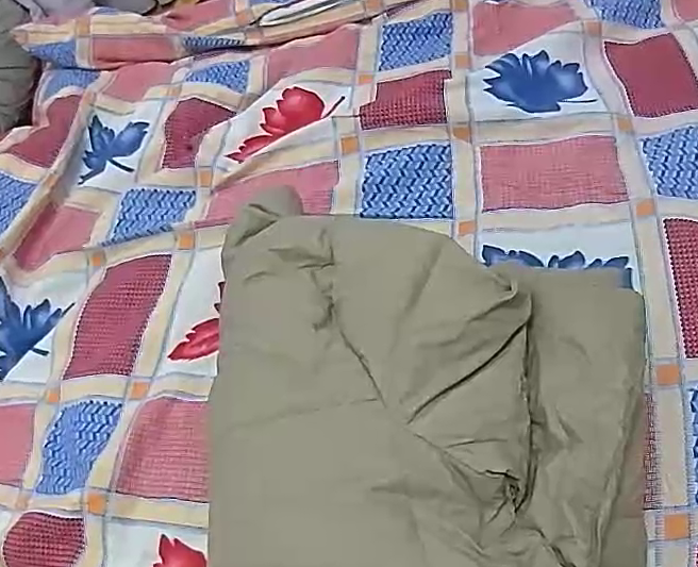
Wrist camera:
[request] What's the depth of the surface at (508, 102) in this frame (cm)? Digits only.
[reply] 70.6
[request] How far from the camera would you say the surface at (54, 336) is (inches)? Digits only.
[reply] 26.8
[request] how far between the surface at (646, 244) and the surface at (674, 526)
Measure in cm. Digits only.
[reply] 26.8
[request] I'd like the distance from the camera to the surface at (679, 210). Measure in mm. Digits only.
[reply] 568
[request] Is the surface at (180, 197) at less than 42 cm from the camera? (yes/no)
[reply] no
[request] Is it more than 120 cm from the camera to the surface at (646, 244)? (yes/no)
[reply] no
